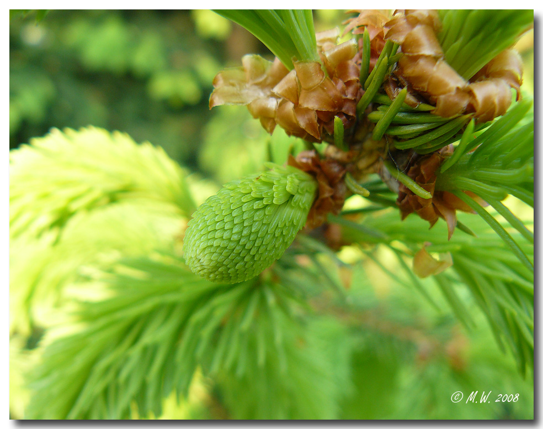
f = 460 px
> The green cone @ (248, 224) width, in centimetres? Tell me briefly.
1 cm or so.
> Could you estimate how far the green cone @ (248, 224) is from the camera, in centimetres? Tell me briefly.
Depth: 5 cm.
